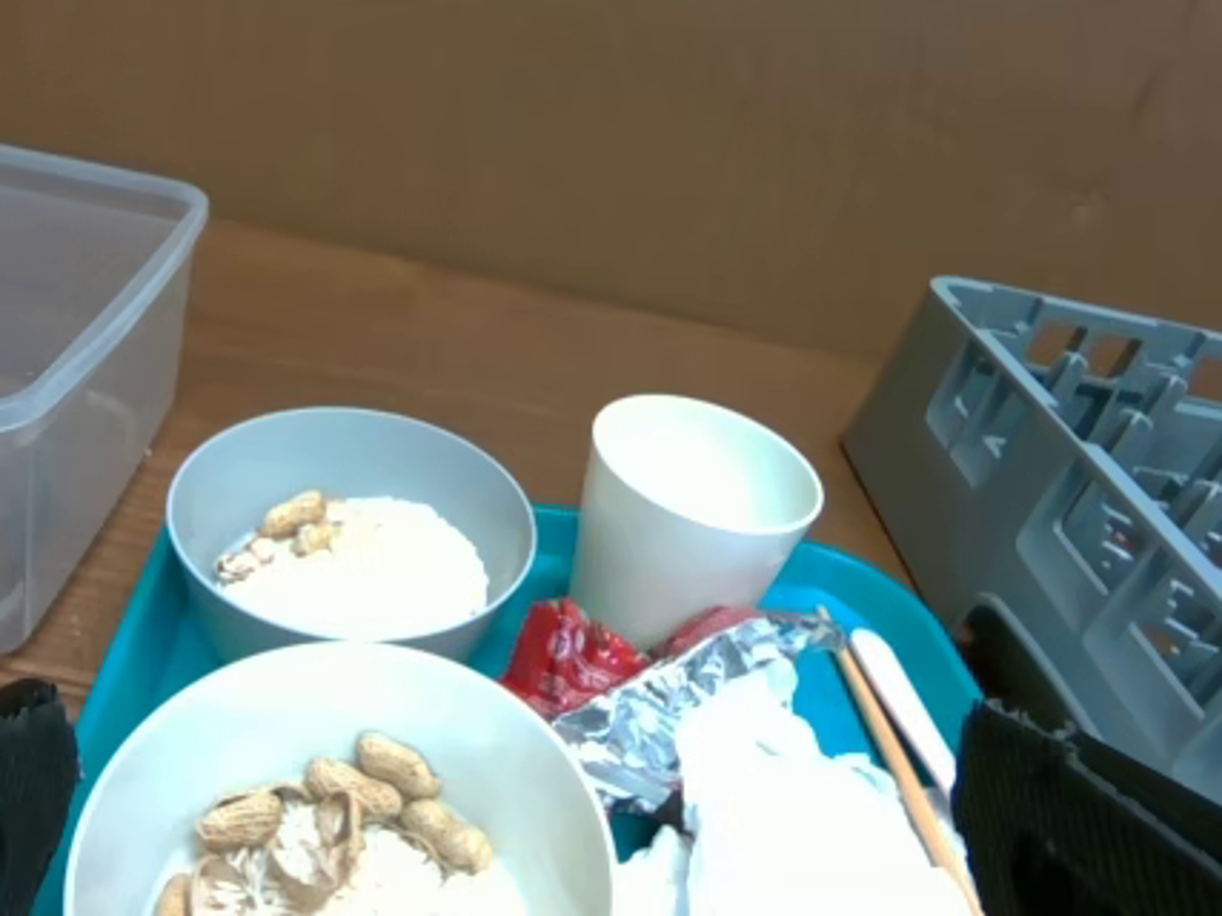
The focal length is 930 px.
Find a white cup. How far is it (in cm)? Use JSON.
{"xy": [651, 553], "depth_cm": 28.1}
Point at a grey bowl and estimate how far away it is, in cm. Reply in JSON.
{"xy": [353, 453], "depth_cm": 35.1}
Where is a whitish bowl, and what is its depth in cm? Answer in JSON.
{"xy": [281, 705], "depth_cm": 24.4}
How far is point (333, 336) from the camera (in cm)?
50.2
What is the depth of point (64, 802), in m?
0.094
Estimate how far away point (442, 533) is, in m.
0.343
